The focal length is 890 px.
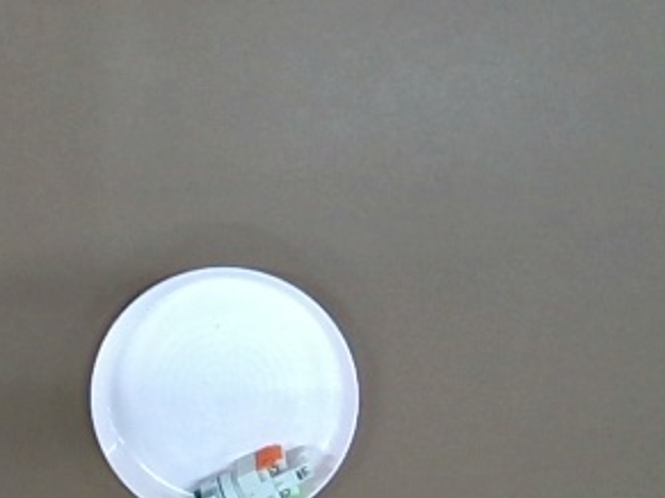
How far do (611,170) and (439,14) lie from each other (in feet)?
0.518

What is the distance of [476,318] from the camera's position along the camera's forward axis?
2.078ft

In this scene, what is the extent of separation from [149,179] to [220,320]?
0.360 ft

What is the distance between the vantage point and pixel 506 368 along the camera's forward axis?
639 mm

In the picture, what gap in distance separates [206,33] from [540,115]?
0.232 m

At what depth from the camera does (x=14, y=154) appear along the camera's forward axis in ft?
1.936

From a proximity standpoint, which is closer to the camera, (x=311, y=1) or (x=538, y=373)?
(x=311, y=1)

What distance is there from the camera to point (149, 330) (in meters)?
0.606

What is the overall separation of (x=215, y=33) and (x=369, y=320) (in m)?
0.224

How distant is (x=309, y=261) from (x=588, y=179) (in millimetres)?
198

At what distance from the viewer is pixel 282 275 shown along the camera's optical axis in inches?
24.29

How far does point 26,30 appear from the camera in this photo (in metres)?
0.583

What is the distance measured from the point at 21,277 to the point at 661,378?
0.455m

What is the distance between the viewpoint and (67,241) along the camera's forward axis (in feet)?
1.967

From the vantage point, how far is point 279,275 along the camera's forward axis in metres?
0.617

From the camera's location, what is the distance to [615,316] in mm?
643

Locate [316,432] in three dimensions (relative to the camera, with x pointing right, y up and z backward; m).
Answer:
(-0.013, -0.130, -0.625)

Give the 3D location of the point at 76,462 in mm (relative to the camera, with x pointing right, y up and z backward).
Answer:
(-184, -154, -614)

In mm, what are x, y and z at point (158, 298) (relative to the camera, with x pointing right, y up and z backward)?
(-120, -34, -599)
